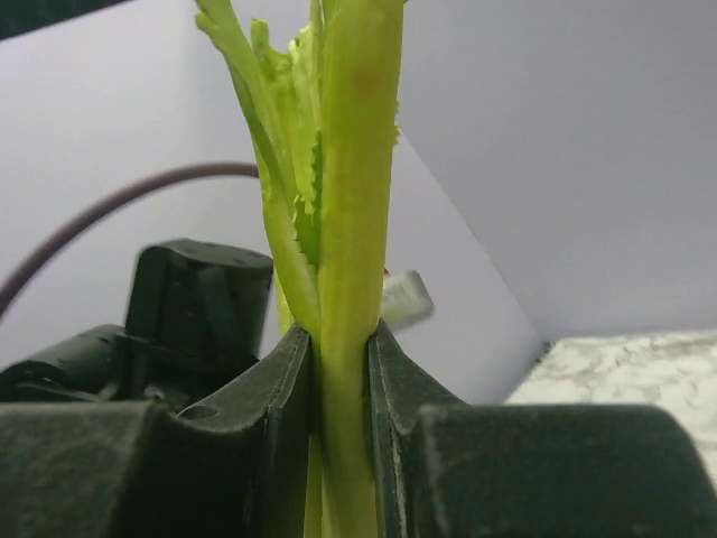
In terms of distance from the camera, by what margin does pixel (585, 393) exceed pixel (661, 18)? 7.8 inches
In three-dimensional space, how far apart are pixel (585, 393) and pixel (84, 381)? 26.5 inches
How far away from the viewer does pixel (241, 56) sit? 4.5 inches
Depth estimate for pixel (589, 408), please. 1.3 inches
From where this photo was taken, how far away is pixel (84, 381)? 9.0 inches
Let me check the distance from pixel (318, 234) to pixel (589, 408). 3.5 inches
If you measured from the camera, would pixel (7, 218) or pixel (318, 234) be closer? Pixel (318, 234)
